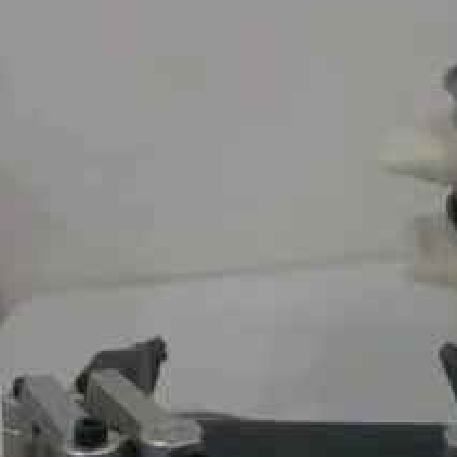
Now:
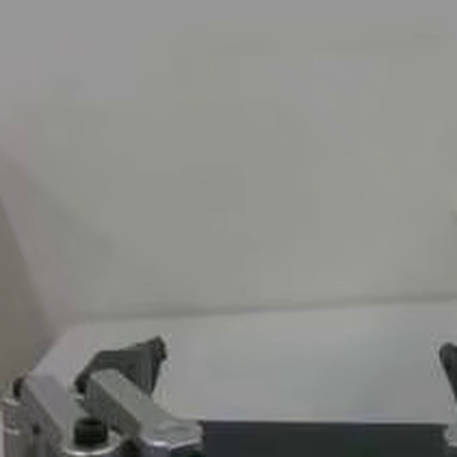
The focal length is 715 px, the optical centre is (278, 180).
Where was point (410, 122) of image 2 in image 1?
[357, 82]
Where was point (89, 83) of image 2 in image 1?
[31, 50]
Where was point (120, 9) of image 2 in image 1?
out of view
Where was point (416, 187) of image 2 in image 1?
[366, 148]
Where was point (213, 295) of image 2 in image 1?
[166, 263]
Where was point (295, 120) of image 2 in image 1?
[242, 83]
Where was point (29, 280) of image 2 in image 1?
out of view
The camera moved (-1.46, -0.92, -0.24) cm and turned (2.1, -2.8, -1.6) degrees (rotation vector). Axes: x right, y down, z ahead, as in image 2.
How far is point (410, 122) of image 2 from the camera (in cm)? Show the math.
Same point in image 1: (357, 82)
Lens distortion: small
Without the rotation = (357, 82) rotated by (-2.1, 2.8, 1.6) degrees = (395, 111)
Disparity in x = 395 - 410 = -15 px
Pixels from centre = 395 - 278 = 117 px
Depth = (focal length * move right - pixels from centre * move ahead) / disparity = (715 * (-1.46) - 117 * (-0.24)) / (-15) = (-1043.9 - (-28.08)) / (-15) = -1015.82 / (-15) = 67.7 cm
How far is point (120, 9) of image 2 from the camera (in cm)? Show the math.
Same point in image 1: out of view, so can't triangulate
Estimated depth ≈ 66.5 cm
